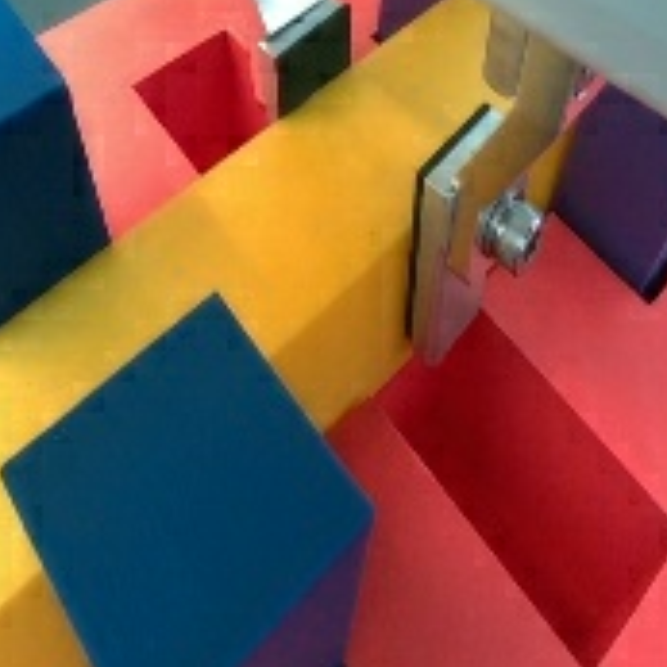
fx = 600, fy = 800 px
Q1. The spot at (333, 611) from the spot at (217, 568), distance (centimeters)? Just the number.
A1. 1.8

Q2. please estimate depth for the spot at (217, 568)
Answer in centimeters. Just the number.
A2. 6.2

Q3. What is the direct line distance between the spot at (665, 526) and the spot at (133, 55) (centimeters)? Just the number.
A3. 17.3

